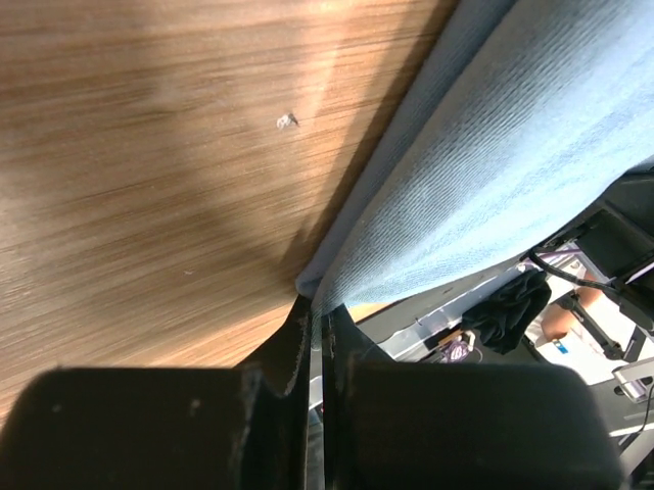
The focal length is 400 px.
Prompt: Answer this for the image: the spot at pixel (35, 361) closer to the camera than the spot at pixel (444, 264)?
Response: yes

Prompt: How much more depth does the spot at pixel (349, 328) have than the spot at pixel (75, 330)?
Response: 0.8 in

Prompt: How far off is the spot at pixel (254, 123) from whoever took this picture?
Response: 2.4 in

